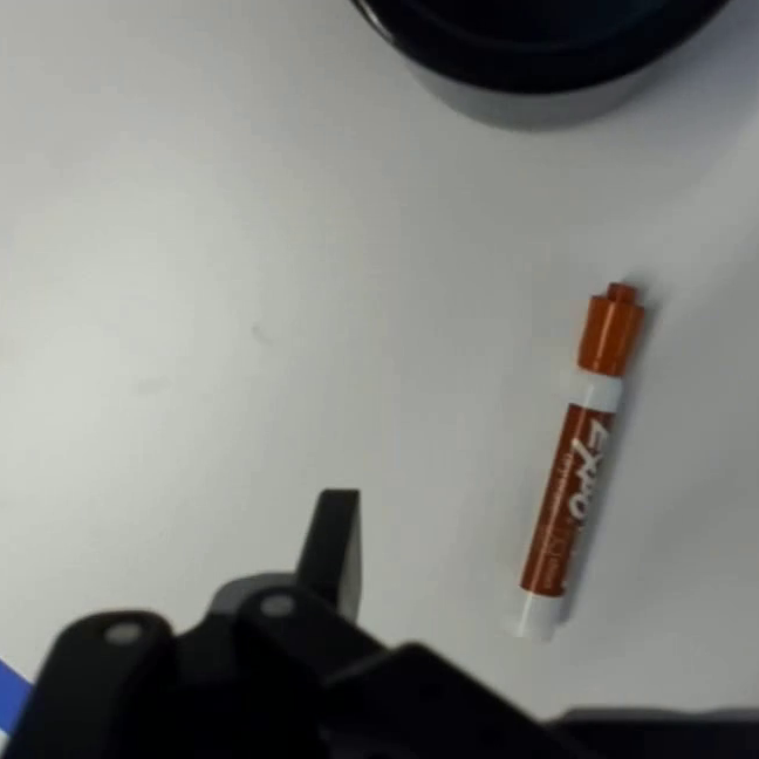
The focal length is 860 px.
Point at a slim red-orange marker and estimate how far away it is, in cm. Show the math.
Location: (583, 457)
Opposite edges: (535, 635), (623, 284)
Size in pixels = √((623 − 535)² + (635 − 284)²) = 362 px
Actual size ≈ 12.1 cm
Distance = focal length × actual size ÷ size in pixels = 860 × 12.1 ÷ 362 = 28.7 cm
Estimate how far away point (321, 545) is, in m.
0.133
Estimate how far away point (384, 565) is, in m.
0.301
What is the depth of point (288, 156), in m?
0.275
